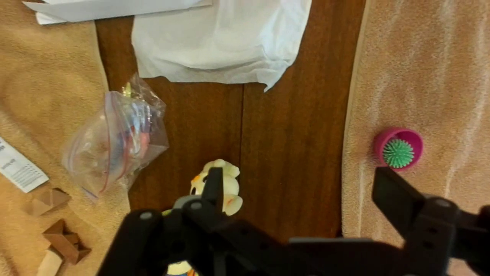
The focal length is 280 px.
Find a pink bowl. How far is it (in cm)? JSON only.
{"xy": [405, 134], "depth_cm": 36.3}
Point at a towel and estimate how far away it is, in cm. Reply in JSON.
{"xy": [421, 81], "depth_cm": 36.6}
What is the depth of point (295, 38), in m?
0.332
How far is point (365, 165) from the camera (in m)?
0.401
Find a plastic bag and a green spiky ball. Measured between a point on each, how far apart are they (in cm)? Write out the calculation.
Plastic bag: pixel (120, 141), depth ~ 32.2 cm
Green spiky ball: pixel (399, 150), depth ~ 36.5 cm
Gap across the image ~ 34.3 cm
Depth gap = 36.5 - 32.2 = 4.3 cm
Distance = sqrt(gap across the image**2 + depth gap**2) = sqrt(34.3**2 + 4.3**2) = 34.6 cm
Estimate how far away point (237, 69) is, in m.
0.339
